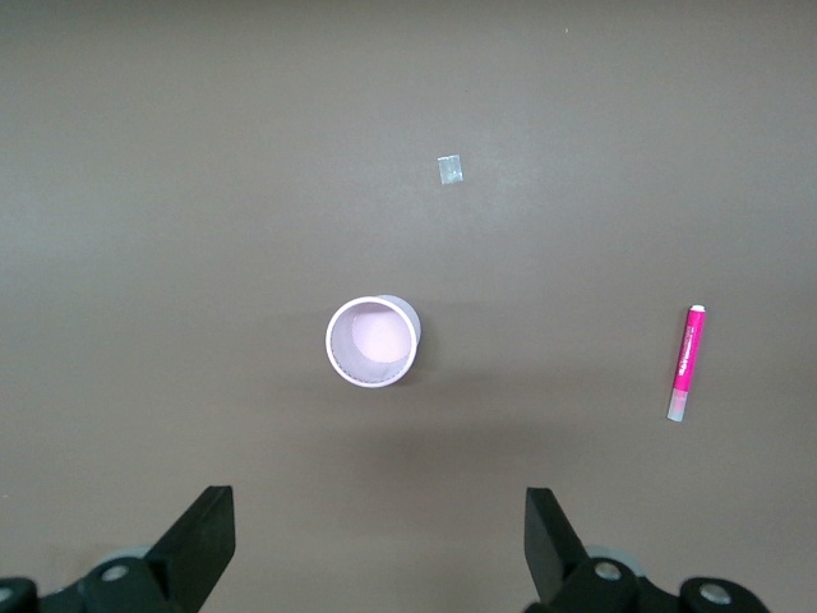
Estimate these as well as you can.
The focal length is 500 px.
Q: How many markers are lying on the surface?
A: There is one marker.
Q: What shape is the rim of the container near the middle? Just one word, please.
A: Round
Q: Is the target, the pink cup at (x=372, y=342), left or right of where the fingers are?
A: Left.
Q: What's the range from the camera to the pink cup at (x=372, y=342)?
A: 57.5 centimeters.
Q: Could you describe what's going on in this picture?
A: A plain grey-brown surface is seen from above, with a whitish cup near the middle, a bright pink marker on the right and a small shiny, pale patch above the cup. Two black gripper fingers reach in from the bottom corners. Neither finger is holding anything.
